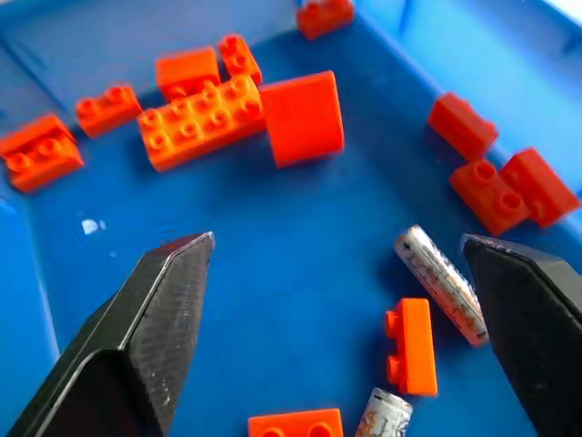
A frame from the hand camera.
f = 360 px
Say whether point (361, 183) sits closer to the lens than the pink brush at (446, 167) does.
I can't answer that: there isn't a pink brush in the photo.

Relative to the camera, is the battery at (440, 283) farther off than point (22, 167)?
No

Which is the more faraway one, point (54, 269) or point (310, 368)?
Point (54, 269) is the farther one.

